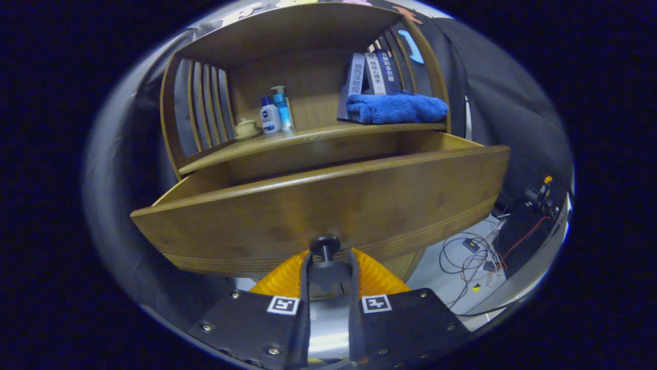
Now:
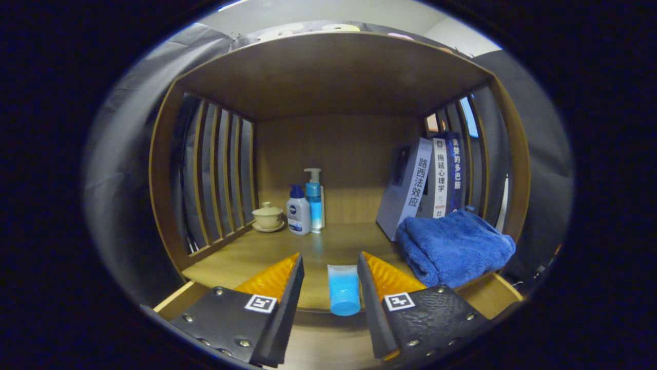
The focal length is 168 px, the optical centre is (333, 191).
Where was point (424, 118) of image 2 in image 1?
[365, 46]
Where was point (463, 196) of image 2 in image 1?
[398, 86]
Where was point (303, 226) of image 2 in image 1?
[275, 125]
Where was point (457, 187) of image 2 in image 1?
[391, 80]
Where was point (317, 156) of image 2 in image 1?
[281, 81]
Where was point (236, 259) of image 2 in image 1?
[226, 150]
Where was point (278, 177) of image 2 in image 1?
[251, 101]
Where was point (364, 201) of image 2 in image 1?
[323, 106]
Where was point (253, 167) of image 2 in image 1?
[230, 99]
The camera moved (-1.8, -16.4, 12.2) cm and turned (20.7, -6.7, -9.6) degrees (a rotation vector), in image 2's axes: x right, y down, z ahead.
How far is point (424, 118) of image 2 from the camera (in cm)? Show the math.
In image 1: (365, 46)
Lens distortion: too large to triangulate
Depth by eye ≈ 42.1 cm
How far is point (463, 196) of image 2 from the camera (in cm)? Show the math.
In image 1: (398, 86)
Lens distortion: too large to triangulate
Depth by eye ≈ 27.9 cm
